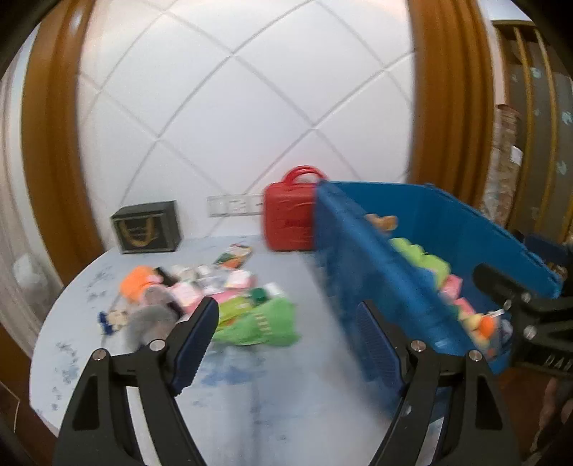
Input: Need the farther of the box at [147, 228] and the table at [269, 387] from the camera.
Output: The box.
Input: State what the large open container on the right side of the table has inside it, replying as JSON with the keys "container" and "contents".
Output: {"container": "blue bin", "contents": "assorted colorful items"}
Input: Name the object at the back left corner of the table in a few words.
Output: A dark box-shaped object
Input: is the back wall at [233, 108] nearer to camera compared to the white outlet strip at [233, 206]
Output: Yes.
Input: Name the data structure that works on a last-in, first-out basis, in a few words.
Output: A stack
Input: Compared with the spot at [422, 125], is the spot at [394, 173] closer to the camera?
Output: No.
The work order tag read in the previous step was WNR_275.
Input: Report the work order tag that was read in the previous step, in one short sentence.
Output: The work order tag was WNR_275.
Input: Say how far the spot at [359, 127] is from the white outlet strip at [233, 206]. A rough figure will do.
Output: Roughly 588 millimeters.
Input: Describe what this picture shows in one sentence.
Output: A black gripper reaches over a pale table holding a pile of colorful items and several containers, with a white diamond-patterned wall behind.
